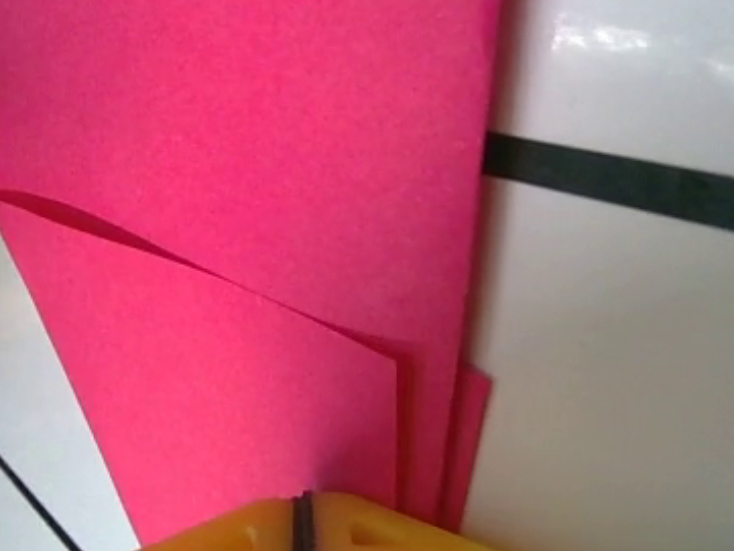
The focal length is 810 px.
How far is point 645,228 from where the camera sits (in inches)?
2.59

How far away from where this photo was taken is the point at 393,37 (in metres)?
0.074

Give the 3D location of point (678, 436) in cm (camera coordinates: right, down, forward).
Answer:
(2.5, 1.3, 6.7)

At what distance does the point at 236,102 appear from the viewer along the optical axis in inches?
3.56

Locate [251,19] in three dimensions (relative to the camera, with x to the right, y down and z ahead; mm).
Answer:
(-13, -28, 86)

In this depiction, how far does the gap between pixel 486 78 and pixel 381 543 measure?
0.045 metres

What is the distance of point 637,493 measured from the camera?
7.1cm

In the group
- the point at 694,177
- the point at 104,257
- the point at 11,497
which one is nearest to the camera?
the point at 694,177

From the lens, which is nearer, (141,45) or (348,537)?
(348,537)

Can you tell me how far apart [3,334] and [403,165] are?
13.4cm

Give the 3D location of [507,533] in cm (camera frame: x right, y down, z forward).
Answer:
(1.4, 2.5, 8.2)

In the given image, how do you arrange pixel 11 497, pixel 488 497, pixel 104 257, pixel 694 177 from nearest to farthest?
pixel 694 177, pixel 488 497, pixel 104 257, pixel 11 497

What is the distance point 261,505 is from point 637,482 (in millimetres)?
38

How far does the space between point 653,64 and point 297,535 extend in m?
0.054

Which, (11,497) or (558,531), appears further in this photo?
(11,497)

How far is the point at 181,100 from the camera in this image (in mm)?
98

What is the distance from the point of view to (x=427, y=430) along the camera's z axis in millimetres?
82

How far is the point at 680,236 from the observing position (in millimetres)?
64

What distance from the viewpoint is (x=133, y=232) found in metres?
0.112

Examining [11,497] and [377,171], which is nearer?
[377,171]

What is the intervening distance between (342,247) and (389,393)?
0.016 meters

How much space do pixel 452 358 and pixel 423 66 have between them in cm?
2.8

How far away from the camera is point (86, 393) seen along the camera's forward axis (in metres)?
0.134
